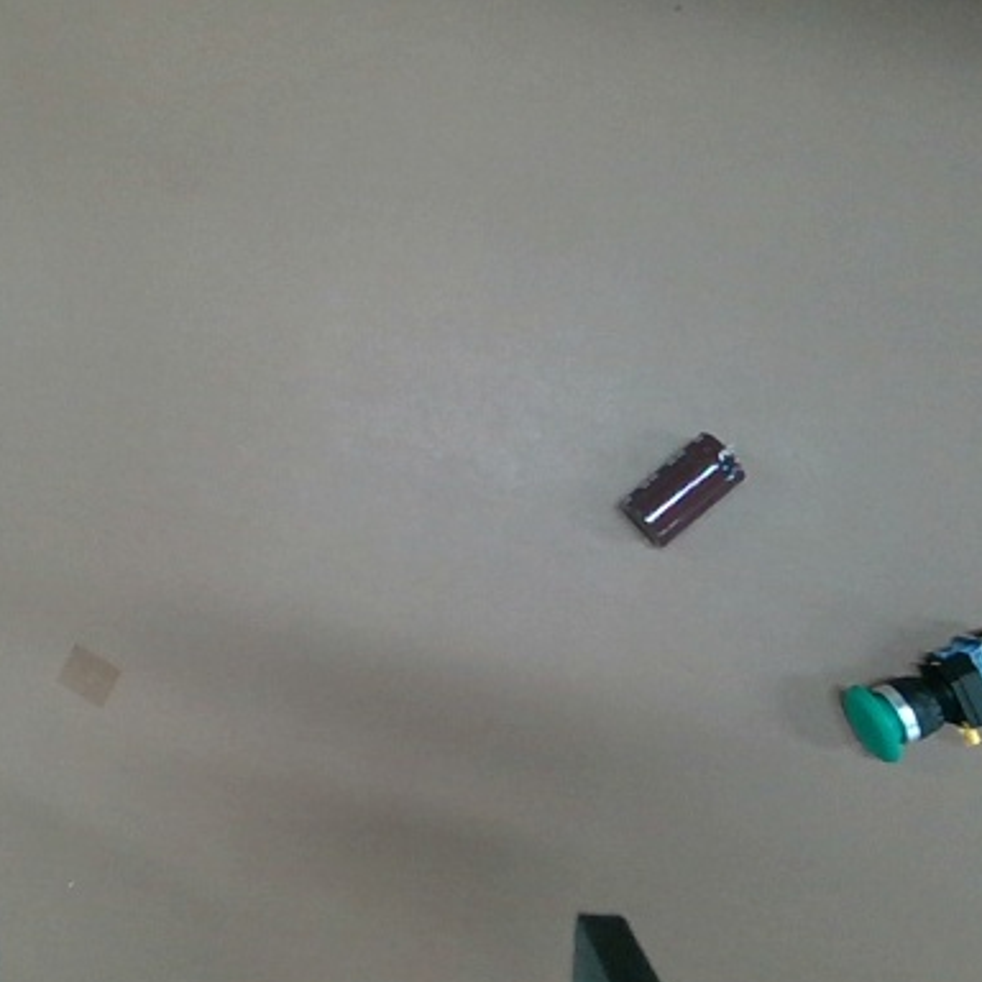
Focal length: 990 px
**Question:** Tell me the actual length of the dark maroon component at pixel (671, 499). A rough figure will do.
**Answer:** About 5 centimeters, I think.

